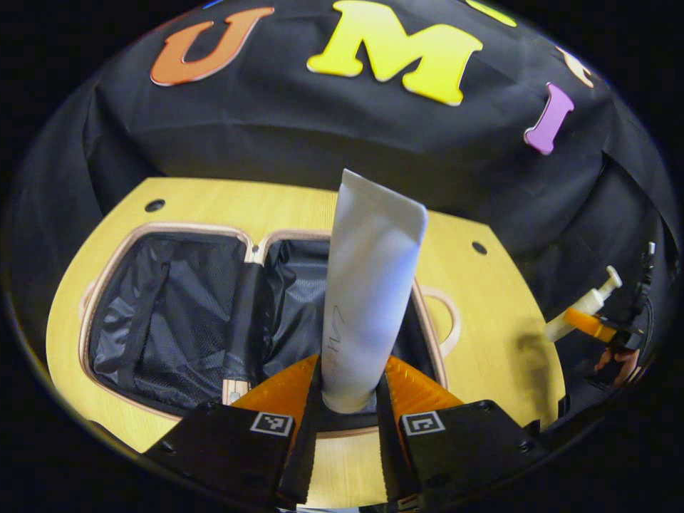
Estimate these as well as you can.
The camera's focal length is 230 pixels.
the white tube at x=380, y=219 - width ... 32 millimeters.
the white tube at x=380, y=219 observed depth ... 68 millimeters.
